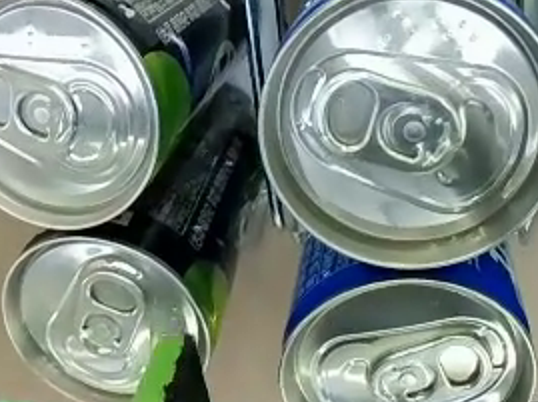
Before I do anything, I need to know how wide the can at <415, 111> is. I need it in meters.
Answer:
Approximately 0.051 m.
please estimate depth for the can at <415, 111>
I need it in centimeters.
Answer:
Roughly 11.9 cm.
